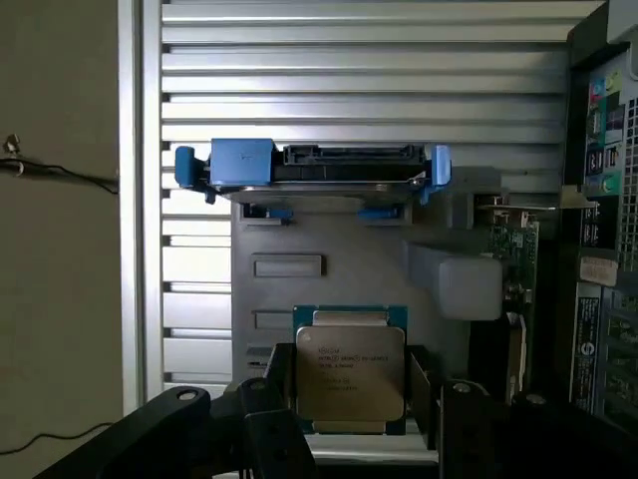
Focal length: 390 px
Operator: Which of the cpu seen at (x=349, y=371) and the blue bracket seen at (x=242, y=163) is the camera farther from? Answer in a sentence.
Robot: The blue bracket is deeper.
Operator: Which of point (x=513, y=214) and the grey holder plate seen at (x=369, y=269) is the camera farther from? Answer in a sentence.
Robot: The grey holder plate seen at (x=369, y=269) is deeper.
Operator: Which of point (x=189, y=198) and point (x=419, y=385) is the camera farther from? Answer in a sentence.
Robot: Point (x=189, y=198) is deeper.
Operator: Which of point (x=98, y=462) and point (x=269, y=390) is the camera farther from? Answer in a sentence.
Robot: Point (x=269, y=390) is deeper.
